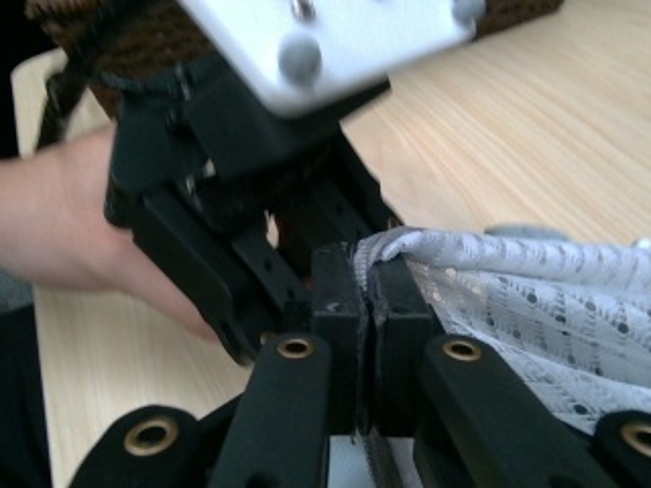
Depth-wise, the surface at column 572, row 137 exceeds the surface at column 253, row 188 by 17.0 cm.
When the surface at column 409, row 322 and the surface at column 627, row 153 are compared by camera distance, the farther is the surface at column 627, row 153.
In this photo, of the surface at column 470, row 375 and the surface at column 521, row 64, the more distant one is the surface at column 521, row 64.
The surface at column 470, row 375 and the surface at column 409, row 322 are 1.4 cm apart.
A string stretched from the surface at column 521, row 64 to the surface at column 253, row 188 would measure 30.1 cm.
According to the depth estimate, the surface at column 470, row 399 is 5.8 cm from the camera.
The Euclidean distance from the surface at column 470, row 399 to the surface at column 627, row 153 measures 28.6 cm.
